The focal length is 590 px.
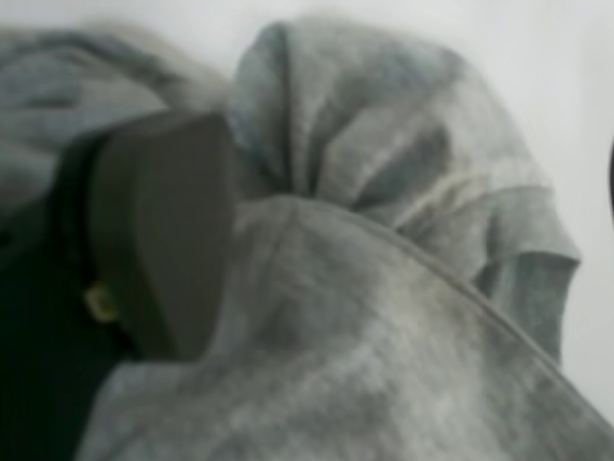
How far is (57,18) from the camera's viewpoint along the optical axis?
26.5 centimetres

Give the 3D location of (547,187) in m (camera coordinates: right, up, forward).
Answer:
(0.089, 0.016, 0.207)

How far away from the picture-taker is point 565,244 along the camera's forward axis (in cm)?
20.1

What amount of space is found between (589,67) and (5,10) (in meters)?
0.245

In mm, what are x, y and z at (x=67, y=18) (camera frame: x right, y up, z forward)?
(-98, 90, 264)

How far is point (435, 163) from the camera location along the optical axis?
0.661 ft

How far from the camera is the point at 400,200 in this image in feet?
0.661

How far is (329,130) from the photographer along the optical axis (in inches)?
8.42

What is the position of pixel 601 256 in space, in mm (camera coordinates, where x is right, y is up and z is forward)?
(108, -10, 203)

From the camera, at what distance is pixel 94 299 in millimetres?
83

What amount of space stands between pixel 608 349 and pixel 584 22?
0.127 meters

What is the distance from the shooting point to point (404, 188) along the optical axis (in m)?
0.203

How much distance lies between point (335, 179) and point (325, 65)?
1.86 inches

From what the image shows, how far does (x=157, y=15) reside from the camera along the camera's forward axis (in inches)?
10.08

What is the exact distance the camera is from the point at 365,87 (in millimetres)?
216
